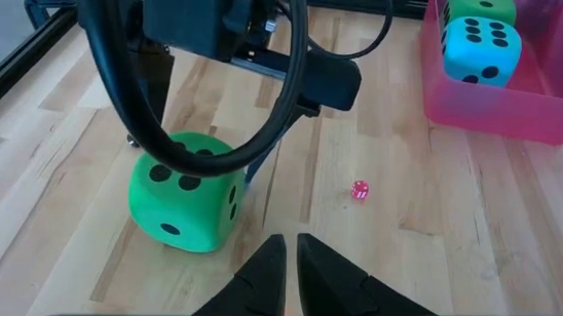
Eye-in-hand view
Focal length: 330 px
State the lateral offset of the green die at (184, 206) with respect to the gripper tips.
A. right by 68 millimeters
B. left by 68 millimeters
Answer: B
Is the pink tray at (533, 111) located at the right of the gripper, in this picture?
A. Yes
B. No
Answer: A
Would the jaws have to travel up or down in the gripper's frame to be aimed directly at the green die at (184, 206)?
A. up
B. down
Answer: B
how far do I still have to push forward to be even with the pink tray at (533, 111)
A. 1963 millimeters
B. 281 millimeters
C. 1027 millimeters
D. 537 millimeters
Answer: B
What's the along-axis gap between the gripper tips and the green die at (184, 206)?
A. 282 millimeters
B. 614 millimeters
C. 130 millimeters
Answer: C
